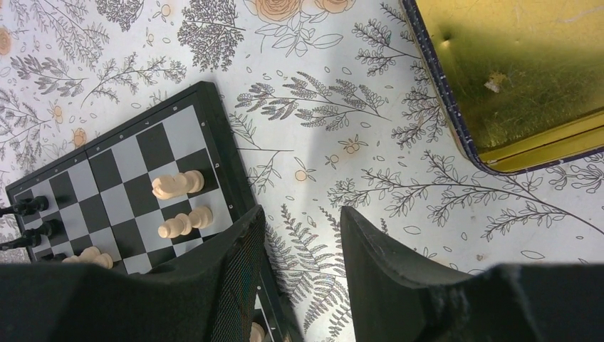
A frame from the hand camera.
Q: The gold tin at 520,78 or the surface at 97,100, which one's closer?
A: The gold tin at 520,78
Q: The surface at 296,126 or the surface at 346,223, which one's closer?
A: The surface at 346,223
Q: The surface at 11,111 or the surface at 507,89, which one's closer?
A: The surface at 507,89
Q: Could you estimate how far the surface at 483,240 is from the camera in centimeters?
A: 18.4 centimeters
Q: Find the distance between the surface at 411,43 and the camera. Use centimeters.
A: 18.4 centimeters
